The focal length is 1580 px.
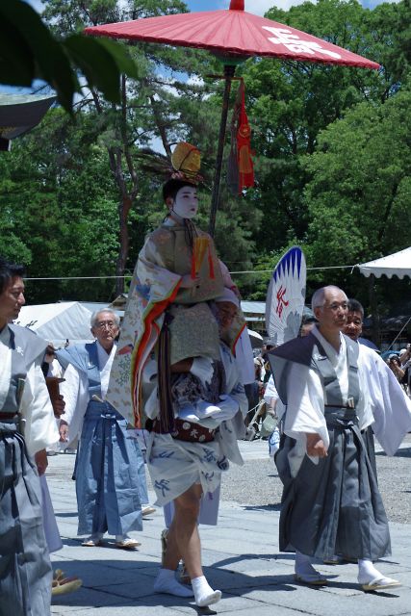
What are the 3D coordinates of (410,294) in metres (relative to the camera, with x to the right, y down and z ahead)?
(7.06, -0.48, 54.36)

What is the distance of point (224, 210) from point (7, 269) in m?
39.2

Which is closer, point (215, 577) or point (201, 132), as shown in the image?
point (215, 577)

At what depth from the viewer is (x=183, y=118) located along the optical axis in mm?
39303

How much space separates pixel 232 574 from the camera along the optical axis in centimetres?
802

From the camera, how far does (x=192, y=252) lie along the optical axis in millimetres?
7351

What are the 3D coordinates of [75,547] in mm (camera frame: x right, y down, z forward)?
(-780, 1435, 9468)

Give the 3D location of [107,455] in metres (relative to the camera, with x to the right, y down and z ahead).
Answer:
(-0.62, 0.94, 10.04)

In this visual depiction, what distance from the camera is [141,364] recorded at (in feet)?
23.6

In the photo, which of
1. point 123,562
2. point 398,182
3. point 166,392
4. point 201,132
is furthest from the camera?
point 398,182

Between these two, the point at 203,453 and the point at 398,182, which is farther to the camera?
the point at 398,182

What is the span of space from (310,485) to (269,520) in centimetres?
392

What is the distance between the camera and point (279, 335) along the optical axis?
9.70 metres

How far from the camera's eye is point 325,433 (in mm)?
7462

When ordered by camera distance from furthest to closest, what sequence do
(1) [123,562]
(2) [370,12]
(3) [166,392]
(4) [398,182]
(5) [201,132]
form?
(2) [370,12] > (4) [398,182] > (5) [201,132] > (1) [123,562] > (3) [166,392]

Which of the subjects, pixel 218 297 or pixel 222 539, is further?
pixel 222 539

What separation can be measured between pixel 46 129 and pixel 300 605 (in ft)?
117

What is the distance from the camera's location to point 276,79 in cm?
5905

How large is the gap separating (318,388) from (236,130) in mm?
1717

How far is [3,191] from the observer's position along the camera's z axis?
47.2m

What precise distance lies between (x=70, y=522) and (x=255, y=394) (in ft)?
12.2

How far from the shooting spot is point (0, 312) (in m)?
6.14

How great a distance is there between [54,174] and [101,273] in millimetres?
6134
